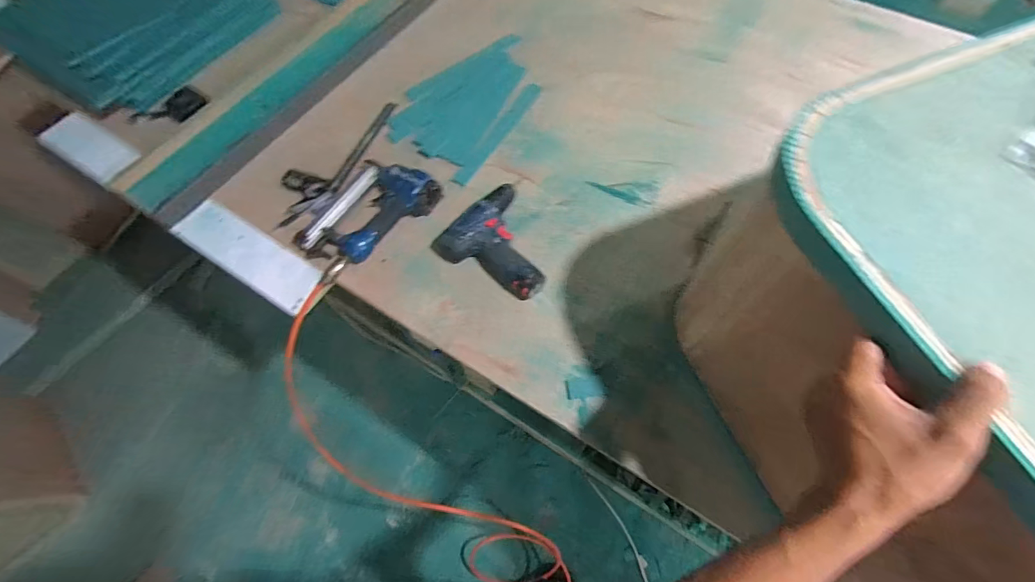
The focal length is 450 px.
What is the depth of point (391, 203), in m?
0.758
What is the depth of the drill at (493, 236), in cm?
76.2
